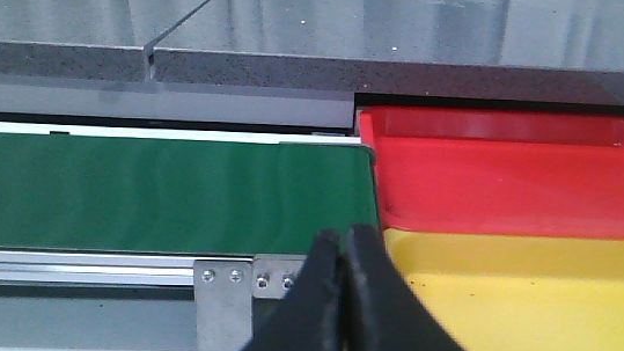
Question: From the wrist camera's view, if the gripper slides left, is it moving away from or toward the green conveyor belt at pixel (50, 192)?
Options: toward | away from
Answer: toward

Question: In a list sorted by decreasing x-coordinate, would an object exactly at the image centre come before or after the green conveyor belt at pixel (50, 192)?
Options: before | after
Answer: before

